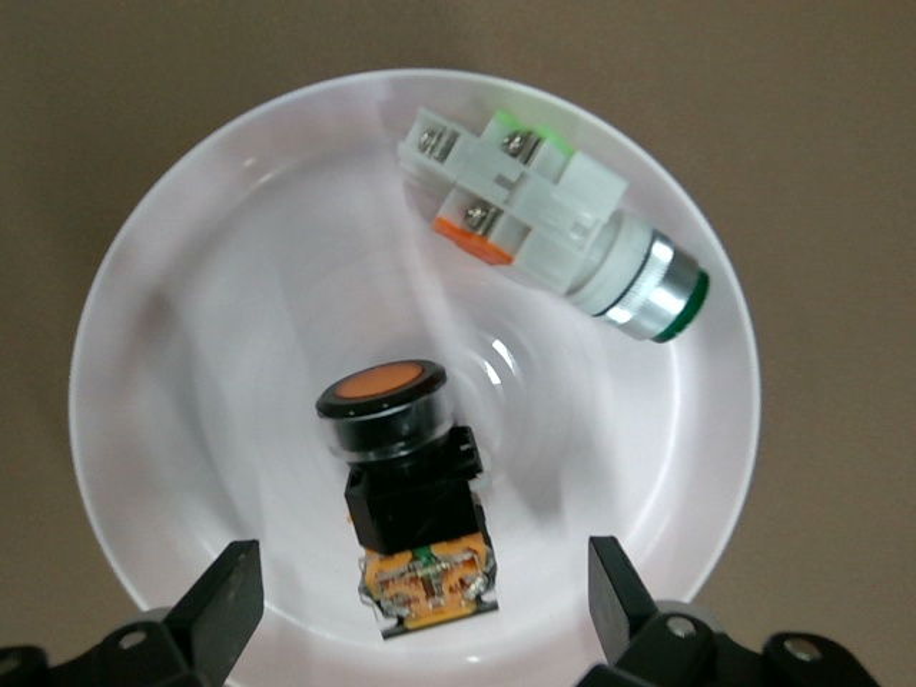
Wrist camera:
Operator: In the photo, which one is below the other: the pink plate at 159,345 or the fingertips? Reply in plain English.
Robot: The fingertips appear below the pink plate at 159,345 in the photo.
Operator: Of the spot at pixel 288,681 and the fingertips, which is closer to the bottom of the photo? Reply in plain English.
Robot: The spot at pixel 288,681 is closer to the bottom edge than the fingertips.
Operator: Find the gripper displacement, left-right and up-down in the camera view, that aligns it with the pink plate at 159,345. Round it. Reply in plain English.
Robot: Shift it 7 centimetres left and 6 centimetres up.
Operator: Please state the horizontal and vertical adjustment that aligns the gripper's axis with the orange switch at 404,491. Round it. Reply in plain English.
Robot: Correction is 0 centimetres left and 3 centimetres up.
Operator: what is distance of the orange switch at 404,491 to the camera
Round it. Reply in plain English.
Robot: 14 centimetres or so.
